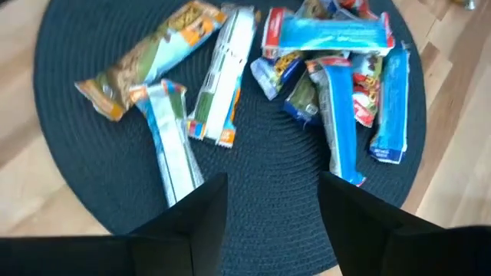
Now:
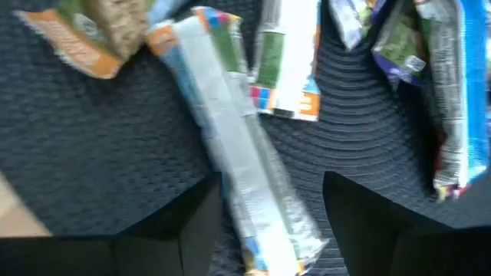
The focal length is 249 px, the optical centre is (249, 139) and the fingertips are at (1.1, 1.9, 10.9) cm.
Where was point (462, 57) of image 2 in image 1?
[332, 107]
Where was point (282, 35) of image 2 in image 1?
[212, 95]
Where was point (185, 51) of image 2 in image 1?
[152, 104]
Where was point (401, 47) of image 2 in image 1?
[302, 99]
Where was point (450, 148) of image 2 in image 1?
[332, 165]
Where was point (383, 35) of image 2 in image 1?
[293, 91]
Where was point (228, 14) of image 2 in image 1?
[180, 85]
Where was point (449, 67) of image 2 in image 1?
[327, 113]
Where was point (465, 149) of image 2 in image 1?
[339, 165]
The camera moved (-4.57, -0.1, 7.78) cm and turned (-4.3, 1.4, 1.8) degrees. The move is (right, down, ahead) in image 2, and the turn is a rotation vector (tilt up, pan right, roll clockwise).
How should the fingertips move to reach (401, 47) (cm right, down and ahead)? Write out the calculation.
In image 1: (302, 99)
Lens distortion: small
With the camera's turn undone = (302, 99) rotated by (4.3, -1.4, -1.8) degrees = (295, 78)
Shift in x = 295 − 401 = -106 px
Pixels from centre = 295 − 249 = 46 px
Depth = (focal length × move right − pixels from centre × move ahead) ÷ shift = (249 × (-4.57) − 46 × 7.78) ÷ (-106) = (-1137.93 − 357.88) ÷ (-106) = -1495.81 ÷ (-106) = 14.1 cm
Right of the camera = (x − centre x) × depth ÷ focal length = (401 − 249) × 14.1 ÷ 249 = 8.6 cm
Down from the camera = (y − centre y) × depth ÷ focal length = (47 − 139) × 14.1 ÷ 249 = -5.2 cm
From the fingertips = (right, down, depth) − fingertips = (8.6, -5.2, 14.1) − (1.1, 1.9, 10.9) = (7.5, -7.1, 3.2) cm
Between the fingers? no
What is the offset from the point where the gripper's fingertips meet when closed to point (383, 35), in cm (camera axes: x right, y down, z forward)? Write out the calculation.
In image 1: (293, 91)
Lens distortion: small
With the camera's turn undone = (293, 91) rotated by (4.3, -1.4, -1.8) degrees = (286, 70)
Shift in x = 286 − 383 = -97 px
Pixels from centre = 286 − 249 = 37 px
Depth = (focal length × move right − pixels from centre × move ahead) ÷ shift = (249 × (-4.57) − 37 × 7.78) ÷ (-97) = (-1137.93 − 287.86) ÷ (-97) = -1425.79 ÷ (-97) = 14.7 cm
Right of the camera = (x − centre x) × depth ÷ focal length = (383 − 249) × 14.7 ÷ 249 = 7.9 cm
Down from the camera = (y − centre y) × depth ÷ focal length = (35 − 139) × 14.7 ÷ 249 = -6.1 cm
From the fingertips = (right, down, depth) − fingertips = (7.9, -6.1, 14.7) − (1.1, 1.9, 10.9) = (6.8, -8.0, 3.8) cm
Between the fingers? no
